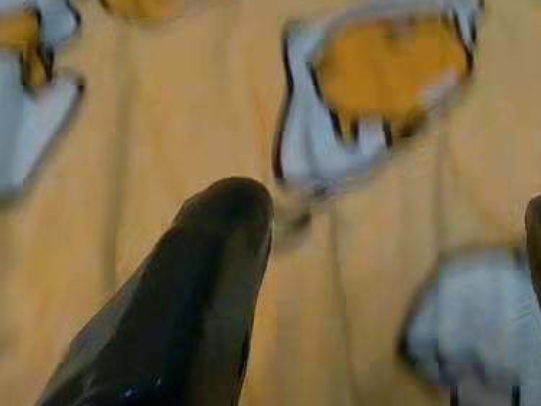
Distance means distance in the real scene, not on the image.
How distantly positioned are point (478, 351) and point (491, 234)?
0.06 meters

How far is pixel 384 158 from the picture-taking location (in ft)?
1.08

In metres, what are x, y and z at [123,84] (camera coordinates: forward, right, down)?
(0.381, -0.092, -0.075)

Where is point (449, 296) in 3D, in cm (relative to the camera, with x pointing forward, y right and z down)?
(29.6, 9.1, 4.8)

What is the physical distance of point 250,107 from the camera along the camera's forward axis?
35.6cm

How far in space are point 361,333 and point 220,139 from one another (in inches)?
5.20

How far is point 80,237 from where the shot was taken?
29.8cm

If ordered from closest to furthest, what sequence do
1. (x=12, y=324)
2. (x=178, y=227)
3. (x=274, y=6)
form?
(x=178, y=227) → (x=12, y=324) → (x=274, y=6)

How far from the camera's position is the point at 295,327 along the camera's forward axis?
280 mm

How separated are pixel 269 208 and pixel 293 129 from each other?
234mm

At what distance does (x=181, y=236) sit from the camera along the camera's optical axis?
82 millimetres

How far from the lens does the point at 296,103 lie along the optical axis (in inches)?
14.11

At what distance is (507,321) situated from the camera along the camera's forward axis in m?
0.30

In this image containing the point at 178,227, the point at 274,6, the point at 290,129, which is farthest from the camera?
the point at 274,6

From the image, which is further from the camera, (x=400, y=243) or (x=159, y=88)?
(x=159, y=88)

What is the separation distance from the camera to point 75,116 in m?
0.36

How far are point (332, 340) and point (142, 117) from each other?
0.17m

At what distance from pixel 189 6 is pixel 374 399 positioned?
319 millimetres

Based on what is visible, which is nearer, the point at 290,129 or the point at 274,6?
the point at 290,129

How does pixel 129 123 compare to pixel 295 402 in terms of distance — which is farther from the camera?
pixel 129 123

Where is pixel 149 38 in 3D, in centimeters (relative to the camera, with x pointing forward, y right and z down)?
(42.1, -8.5, -11.6)

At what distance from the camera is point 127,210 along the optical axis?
309mm

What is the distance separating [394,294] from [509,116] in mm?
148
